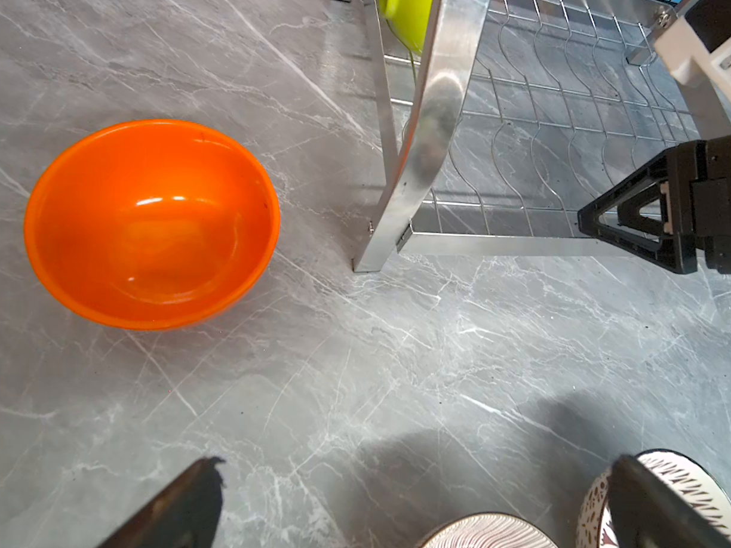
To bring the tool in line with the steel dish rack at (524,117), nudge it right.
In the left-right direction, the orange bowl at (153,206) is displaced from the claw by 152 millimeters left.
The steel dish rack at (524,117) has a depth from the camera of 410 millimeters.
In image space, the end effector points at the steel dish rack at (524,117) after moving up.
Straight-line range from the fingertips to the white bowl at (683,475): 245 millimeters.
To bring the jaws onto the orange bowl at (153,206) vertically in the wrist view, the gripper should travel 5 millimeters up.
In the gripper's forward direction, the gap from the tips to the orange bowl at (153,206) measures 155 millimeters.
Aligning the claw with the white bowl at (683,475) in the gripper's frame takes 168 millimeters right and 145 millimeters down.
